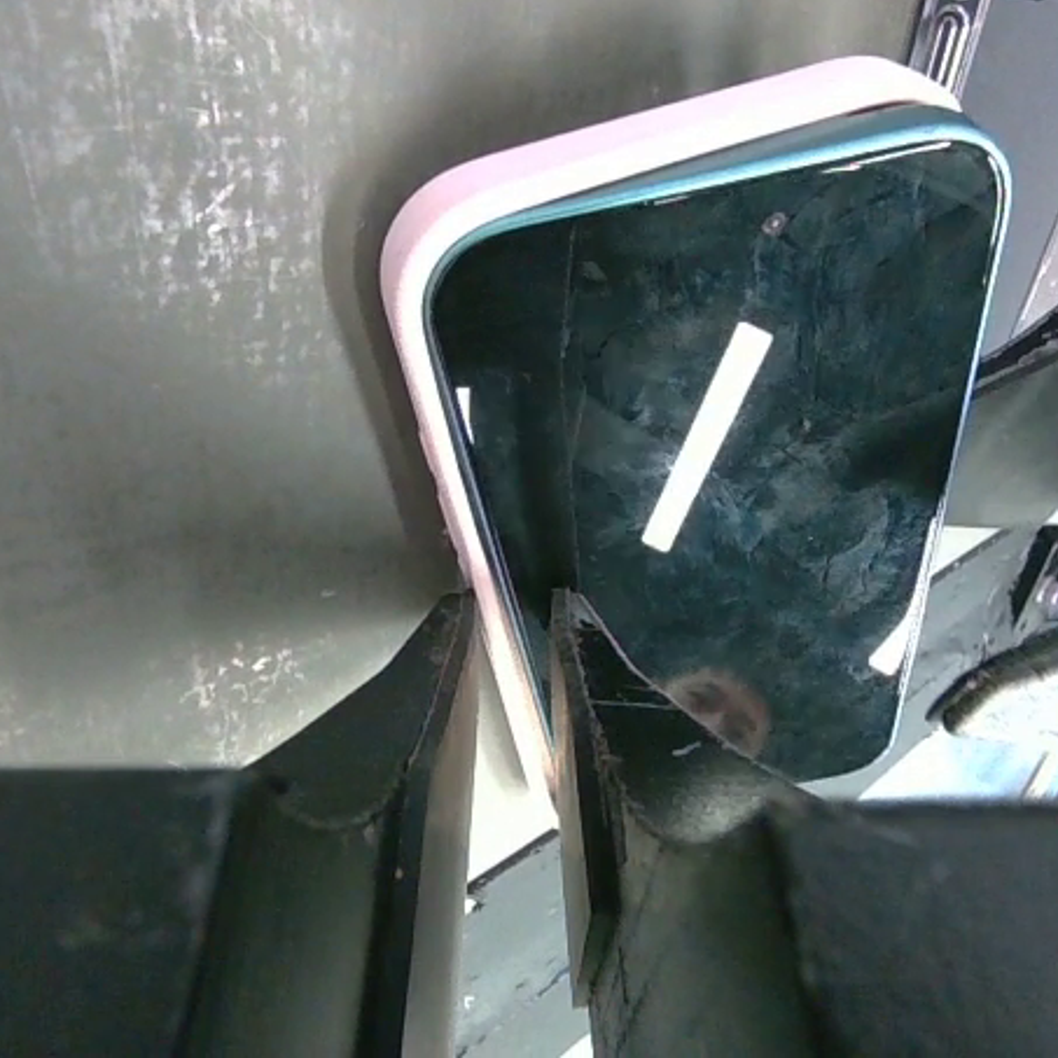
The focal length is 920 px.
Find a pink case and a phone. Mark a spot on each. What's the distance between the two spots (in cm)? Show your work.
Pink case: at (491, 188), depth ~ 10.3 cm
Phone: at (690, 323), depth ~ 11.8 cm
Gap across the image ~ 2.8 cm
Depth gap = 11.8 - 10.3 = 1.5 cm
Distance = sqrt(gap across the image**2 + depth gap**2) = sqrt(2.8**2 + 1.5**2) = 3.2 cm
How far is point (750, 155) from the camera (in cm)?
10.4
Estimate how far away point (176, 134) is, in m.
0.09
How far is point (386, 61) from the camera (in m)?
0.10
